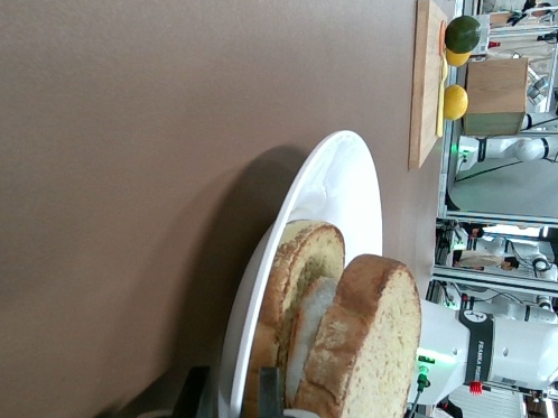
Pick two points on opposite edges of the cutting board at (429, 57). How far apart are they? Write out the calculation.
Physical size ≈ 23.8 cm
Edge pixels: (424, 159), (432, 0)
Size in pixels = sqrt((432 - 424)^2 + (159 - 0)^2) = 159 px
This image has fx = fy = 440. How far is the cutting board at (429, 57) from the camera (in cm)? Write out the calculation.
Distance = focal length * physical size / size in pixels = 440 * 23.8 / 159 = 65.9 cm
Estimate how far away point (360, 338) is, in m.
0.16
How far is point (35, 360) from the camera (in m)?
0.10
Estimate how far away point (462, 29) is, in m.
0.80
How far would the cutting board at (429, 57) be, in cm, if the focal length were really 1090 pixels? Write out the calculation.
Distance = focal length * physical size / size in pixels = 1090 * 23.8 / 159 = 163.2 cm
